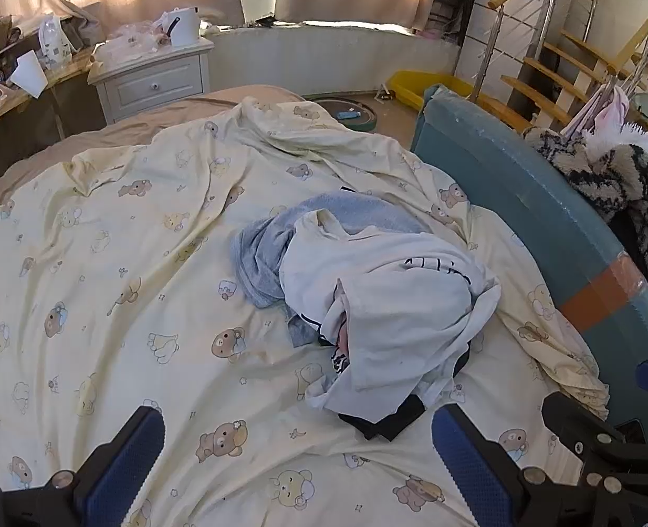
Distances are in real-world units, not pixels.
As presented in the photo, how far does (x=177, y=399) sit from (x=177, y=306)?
0.128 meters

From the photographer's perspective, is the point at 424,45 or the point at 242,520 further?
the point at 424,45

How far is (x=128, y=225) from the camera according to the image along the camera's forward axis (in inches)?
19.65

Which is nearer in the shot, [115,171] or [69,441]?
[69,441]

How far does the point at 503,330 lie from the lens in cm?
44.7

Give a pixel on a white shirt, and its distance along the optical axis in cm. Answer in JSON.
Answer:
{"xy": [402, 311], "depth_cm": 33.1}

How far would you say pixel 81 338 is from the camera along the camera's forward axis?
13.16 inches

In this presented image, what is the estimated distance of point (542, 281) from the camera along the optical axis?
0.454 m

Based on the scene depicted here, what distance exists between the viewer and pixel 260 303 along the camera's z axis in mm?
439

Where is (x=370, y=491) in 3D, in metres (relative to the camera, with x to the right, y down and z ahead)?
(0.062, 0.270, 0.313)

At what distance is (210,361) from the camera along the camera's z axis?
14.71 inches

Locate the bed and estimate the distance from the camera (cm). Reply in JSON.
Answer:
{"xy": [34, 311], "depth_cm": 36.4}

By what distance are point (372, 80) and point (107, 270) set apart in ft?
7.603

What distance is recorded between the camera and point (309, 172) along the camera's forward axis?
0.593 meters

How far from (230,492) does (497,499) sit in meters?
0.332

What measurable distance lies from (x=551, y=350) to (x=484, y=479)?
0.451 metres

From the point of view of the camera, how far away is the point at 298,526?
27.2cm

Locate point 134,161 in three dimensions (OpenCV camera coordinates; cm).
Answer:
(-40.2, -23.6, 58.6)

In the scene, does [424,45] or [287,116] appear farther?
[424,45]
